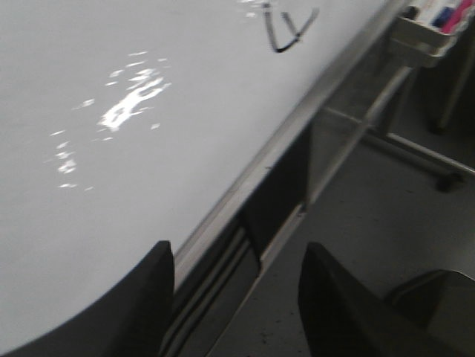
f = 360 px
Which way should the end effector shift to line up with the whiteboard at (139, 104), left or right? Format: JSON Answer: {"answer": "left"}
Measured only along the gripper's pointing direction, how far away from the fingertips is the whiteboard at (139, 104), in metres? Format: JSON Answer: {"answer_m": 0.146}
